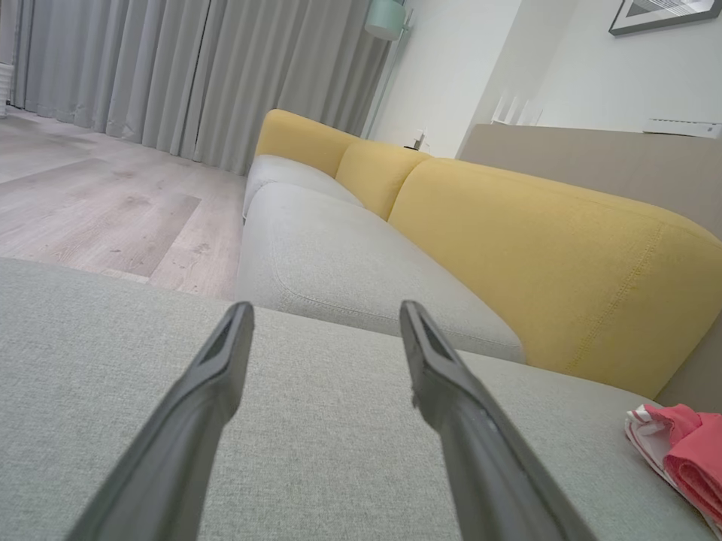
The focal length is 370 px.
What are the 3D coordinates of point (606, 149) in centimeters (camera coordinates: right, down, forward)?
(74.0, -36.5, 117.8)

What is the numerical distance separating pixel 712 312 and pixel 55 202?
2.043 meters

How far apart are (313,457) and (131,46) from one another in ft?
12.398

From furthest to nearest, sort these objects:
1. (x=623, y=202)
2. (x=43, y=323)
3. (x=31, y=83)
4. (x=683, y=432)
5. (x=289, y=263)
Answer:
(x=31, y=83), (x=623, y=202), (x=289, y=263), (x=683, y=432), (x=43, y=323)

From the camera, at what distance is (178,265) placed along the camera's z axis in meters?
1.254

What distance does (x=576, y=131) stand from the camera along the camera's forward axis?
129.2cm

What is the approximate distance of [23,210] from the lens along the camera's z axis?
3.889ft

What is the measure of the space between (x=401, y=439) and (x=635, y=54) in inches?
71.75

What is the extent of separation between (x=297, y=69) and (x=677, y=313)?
11.113 ft

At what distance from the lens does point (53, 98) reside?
9.201 ft

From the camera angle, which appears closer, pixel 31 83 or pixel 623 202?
pixel 623 202

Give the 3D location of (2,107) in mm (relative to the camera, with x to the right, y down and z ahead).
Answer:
(-2427, -1120, 2217)

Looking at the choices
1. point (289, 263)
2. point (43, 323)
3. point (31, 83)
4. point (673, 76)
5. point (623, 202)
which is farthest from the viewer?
point (31, 83)

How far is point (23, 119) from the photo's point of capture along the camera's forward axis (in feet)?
8.049

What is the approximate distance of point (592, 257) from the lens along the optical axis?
0.765m

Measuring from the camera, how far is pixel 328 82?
340.8 centimetres

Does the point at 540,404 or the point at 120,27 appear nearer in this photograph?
the point at 540,404

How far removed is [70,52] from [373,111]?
8.475 feet

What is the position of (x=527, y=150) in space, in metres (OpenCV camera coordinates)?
(0.640, -0.465, 1.497)

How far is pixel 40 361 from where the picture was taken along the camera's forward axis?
0.221m

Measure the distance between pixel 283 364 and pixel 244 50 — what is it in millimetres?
3555

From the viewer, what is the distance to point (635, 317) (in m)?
0.718
